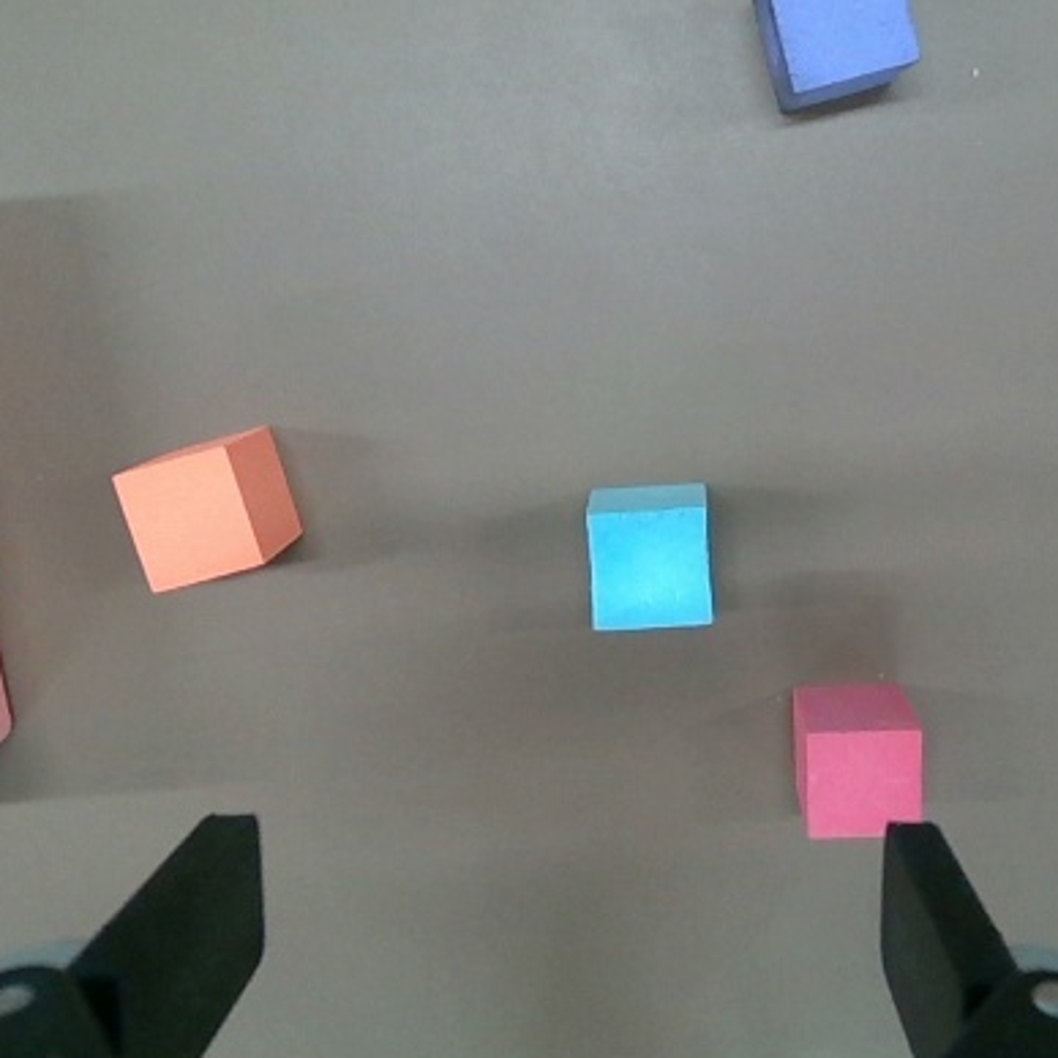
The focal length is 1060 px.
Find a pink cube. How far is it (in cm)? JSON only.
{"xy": [857, 732], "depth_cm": 52.6}
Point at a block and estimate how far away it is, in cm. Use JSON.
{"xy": [208, 508], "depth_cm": 51.5}
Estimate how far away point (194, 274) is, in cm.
55.3
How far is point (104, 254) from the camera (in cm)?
55.3
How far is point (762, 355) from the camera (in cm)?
55.6
